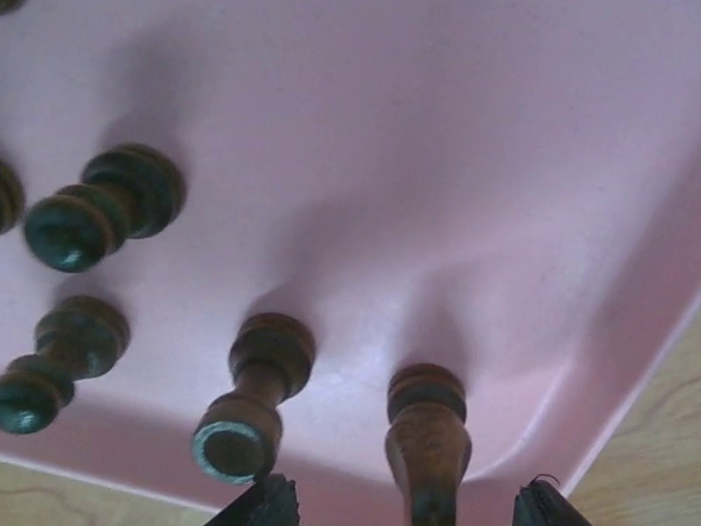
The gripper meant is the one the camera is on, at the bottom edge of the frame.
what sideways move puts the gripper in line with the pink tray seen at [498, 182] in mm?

15mm right

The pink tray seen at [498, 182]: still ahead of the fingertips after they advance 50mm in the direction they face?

No

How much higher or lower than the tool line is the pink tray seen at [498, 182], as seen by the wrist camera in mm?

52mm up

